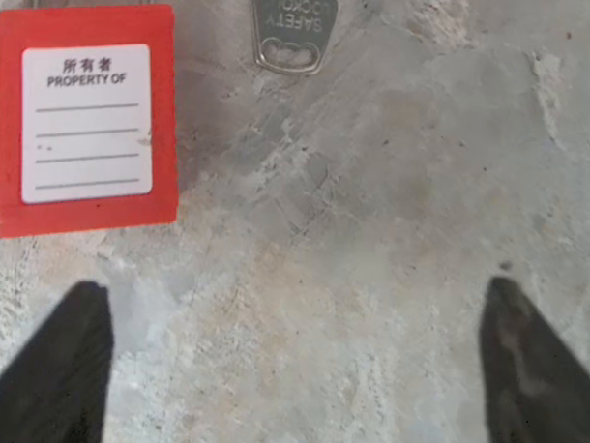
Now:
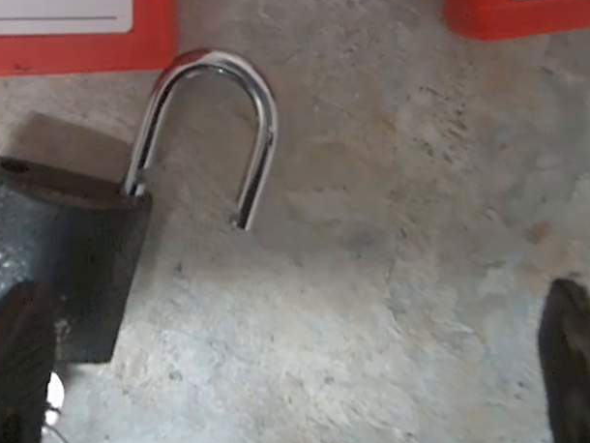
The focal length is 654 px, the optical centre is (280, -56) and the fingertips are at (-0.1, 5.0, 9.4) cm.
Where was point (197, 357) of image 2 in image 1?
out of view
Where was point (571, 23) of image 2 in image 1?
[75, 226]
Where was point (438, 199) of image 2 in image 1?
out of view
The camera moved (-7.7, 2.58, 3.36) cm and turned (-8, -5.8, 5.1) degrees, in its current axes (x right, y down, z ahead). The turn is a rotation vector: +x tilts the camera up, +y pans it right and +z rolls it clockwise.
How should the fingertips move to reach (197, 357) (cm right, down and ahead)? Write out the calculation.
Match in image 1: out of view, so can't triangulate
Depth ≈ 13.2 cm
Right of the camera ≈ -1.7 cm
Down from the camera ≈ 7.8 cm
Offset = (right, down, depth) − fingertips = (-1.7, 7.8, 13.2) − (-0.1, 5.0, 9.4) = (-1.6, 2.8, 3.8) cm
Between the fingers? no
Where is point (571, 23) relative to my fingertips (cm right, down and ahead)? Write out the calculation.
Match in image 1: (75, 226)
Lens distortion: small
With the camera's turn undone = (75, 226) rotated by (8, 5.8, -5.1) degrees = (174, 131)
Disparity in x = 174 − 571 = -397 px
Pixels from centre = 174 − 280 = -106 px
Depth = (focal length × move right − pixels from centre × move ahead) / disparity = (654 × (-7.7) − (-106) × 3.36) / (-397) = (-5035.8 − (-356.16)) / (-397) = -4679.64 / (-397) = 11.8 cm
Right of the camera = (x − centre x) × depth / focal length = (571 − 280) × 11.8 / 654 = 5.3 cm
Down from the camera = (y − centre y) × depth / focal length = (23 − (-56)) × 11.8 / 654 = 1.4 cm
Offset = (right, down, depth) − fingertips = (5.3, 1.4, 11.8) − (-0.1, 5.0, 9.4) = (5.4, -3.6, 2.4) cm
Between the fingers? no
